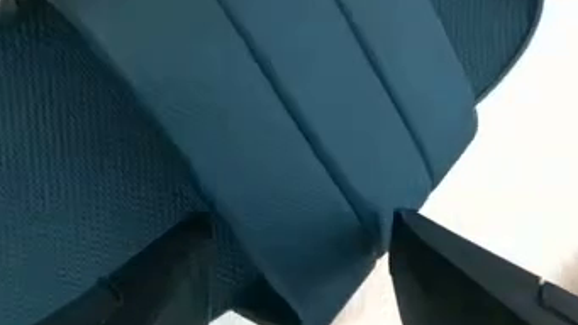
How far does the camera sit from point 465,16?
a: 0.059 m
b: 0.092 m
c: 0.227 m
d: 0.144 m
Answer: d
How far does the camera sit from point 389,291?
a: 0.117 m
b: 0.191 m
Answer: b
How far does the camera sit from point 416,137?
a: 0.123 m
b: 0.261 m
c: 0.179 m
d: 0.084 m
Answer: a
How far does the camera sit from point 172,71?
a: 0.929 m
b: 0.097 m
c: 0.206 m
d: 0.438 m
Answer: b
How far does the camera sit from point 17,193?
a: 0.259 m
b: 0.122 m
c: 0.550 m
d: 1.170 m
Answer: b
